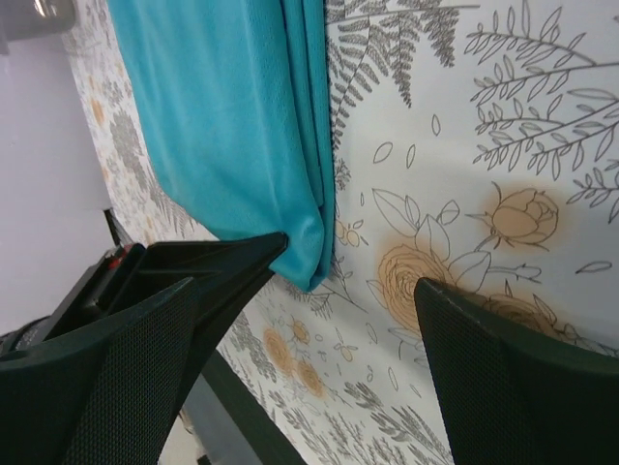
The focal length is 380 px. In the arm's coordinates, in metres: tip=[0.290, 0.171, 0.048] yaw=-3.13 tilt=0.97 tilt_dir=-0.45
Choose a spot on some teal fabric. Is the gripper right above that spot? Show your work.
Teal fabric: at (228, 75)
Where the gripper would land: (373, 255)
Gap right in the picture ≈ -0.088 m
Gap up in the picture ≈ 0.069 m
Picture right, in the arm's axes = (cos(yaw), sin(yaw)) = (cos(-3.13), sin(-3.13)) = (-1.000, -0.012)
Picture up, in the arm's axes = (-sin(yaw), cos(yaw)) = (0.012, -1.000)
Move = gap right · picture right + gap up · picture up = -0.088 · (-1.000, -0.012) + 0.069 · (0.012, -1.000) = (0.089, -0.068) m
Target = tip + move = (0.290, 0.171) + (0.089, -0.068) = (0.379, 0.103) m
Distance to move = √(0.089² + (-0.068)²) = 0.112 m
Lined up (within 0.02 m)? 0.112 ≥ 0.02, so no
